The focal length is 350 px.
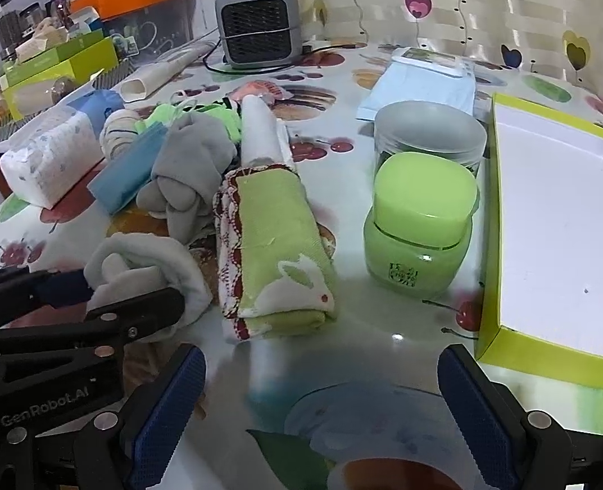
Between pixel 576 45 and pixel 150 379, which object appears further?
pixel 576 45

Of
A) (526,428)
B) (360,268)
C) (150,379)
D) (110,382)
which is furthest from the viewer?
(360,268)

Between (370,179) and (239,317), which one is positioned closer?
(239,317)

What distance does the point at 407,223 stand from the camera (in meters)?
0.143

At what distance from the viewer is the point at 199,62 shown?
554mm

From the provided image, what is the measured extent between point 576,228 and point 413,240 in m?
0.160

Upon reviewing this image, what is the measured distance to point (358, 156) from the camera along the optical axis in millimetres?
275

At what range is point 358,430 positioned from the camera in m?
0.133

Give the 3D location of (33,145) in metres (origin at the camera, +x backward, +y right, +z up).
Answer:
(-0.250, -0.260, 0.098)

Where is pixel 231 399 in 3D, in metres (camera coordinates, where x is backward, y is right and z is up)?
(-0.148, -0.033, -0.071)

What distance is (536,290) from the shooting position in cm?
16.7

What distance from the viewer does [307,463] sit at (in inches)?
4.90

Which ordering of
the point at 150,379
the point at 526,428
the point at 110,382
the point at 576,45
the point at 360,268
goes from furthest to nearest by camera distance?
the point at 576,45 → the point at 360,268 → the point at 150,379 → the point at 110,382 → the point at 526,428

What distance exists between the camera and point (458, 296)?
0.175 meters

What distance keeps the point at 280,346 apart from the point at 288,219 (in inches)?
2.58

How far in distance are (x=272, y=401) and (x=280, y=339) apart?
0.033m

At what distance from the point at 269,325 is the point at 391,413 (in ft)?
0.221

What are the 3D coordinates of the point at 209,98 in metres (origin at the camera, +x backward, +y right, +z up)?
(-0.404, -0.119, 0.187)

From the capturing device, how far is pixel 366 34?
55.7 cm

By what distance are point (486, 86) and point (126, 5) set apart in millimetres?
700

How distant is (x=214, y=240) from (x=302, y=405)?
12.3 cm

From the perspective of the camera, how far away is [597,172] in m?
0.243

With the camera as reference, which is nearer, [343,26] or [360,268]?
[360,268]
